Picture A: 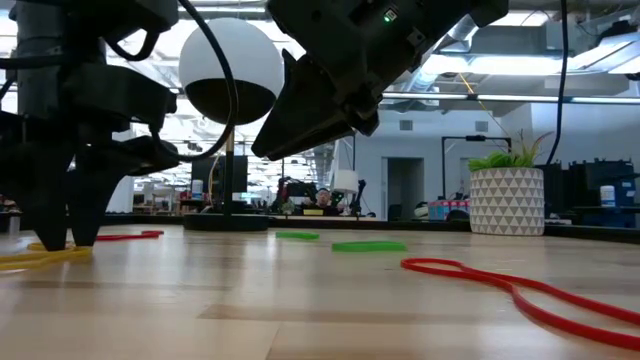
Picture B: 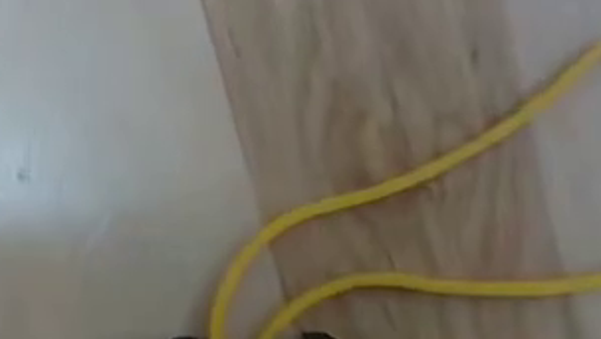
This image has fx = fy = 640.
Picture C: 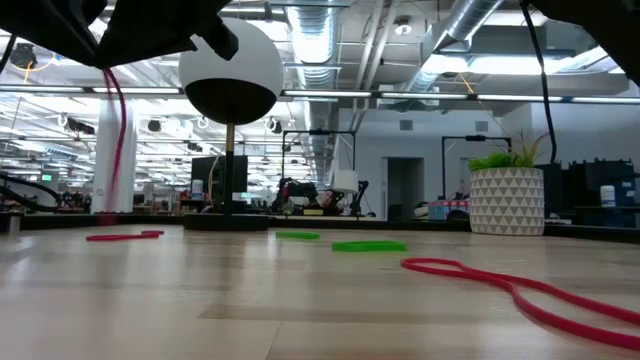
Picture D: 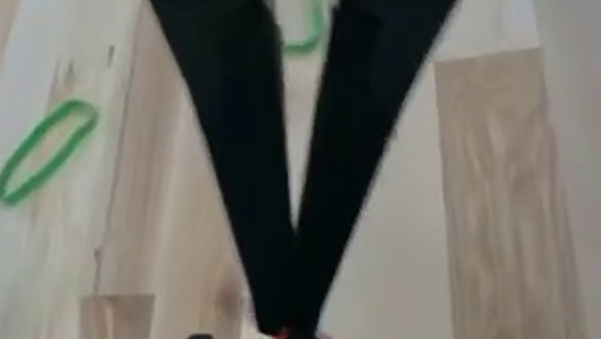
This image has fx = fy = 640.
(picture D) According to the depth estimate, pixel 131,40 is 389 millimeters from the camera.
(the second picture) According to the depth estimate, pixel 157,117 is 102 millimeters from the camera.
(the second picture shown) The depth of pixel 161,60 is 102 millimeters.
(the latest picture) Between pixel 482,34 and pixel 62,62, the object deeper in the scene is pixel 62,62.
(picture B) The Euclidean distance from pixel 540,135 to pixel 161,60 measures 62 millimeters.
